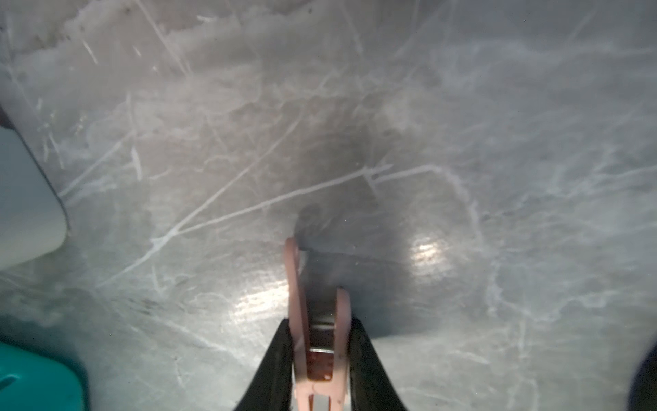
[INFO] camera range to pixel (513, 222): 78 mm
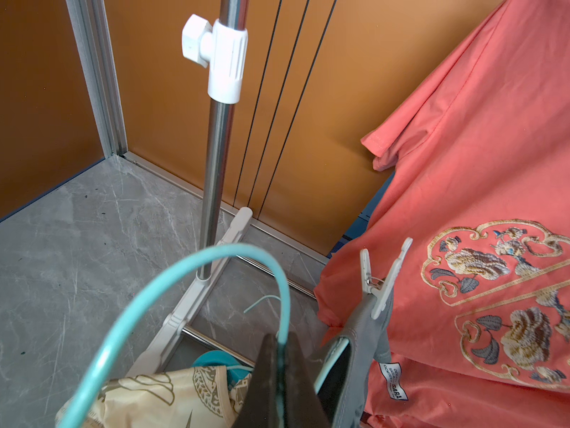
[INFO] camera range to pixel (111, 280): 418 mm
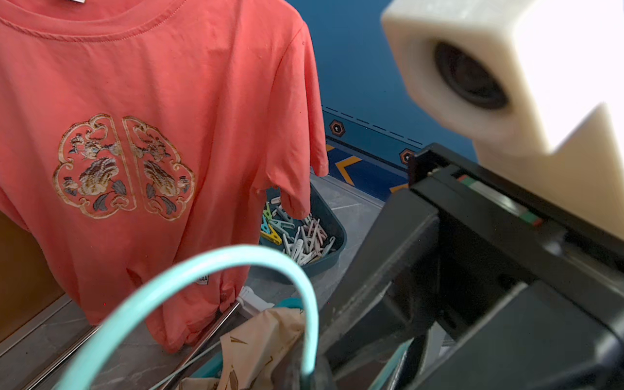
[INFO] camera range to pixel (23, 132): 317 mm
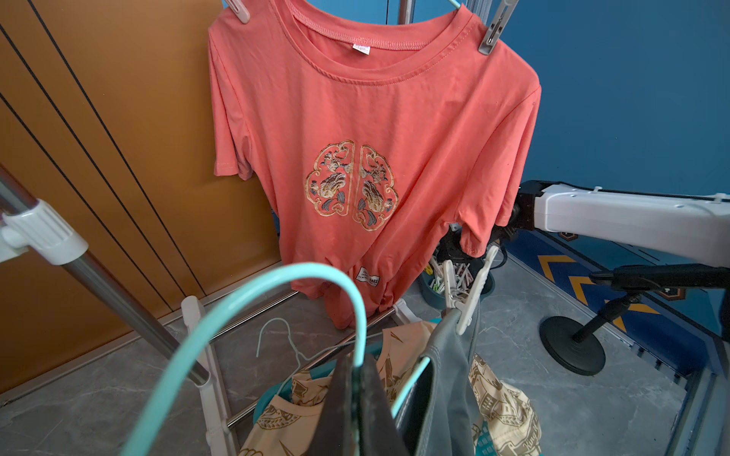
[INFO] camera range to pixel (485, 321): 586 mm
